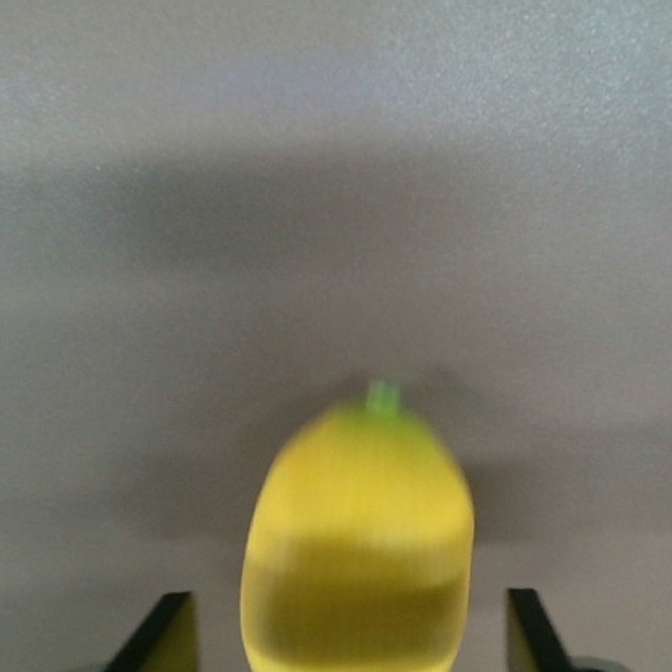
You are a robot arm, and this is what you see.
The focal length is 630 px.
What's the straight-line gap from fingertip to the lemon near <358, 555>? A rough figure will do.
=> ~2 centimetres
